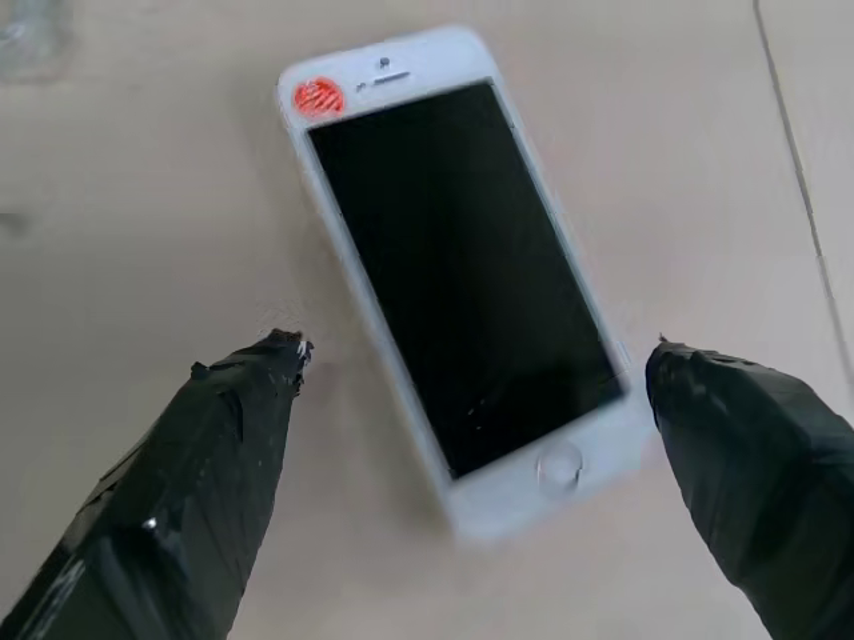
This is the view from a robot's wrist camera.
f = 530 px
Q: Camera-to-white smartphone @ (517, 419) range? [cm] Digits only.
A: 11.1
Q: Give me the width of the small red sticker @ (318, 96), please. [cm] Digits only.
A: 1.1
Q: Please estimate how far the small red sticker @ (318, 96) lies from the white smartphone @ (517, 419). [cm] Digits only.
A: 8.4
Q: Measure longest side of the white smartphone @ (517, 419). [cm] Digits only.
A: 11.3
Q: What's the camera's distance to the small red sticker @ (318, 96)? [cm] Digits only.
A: 11.8
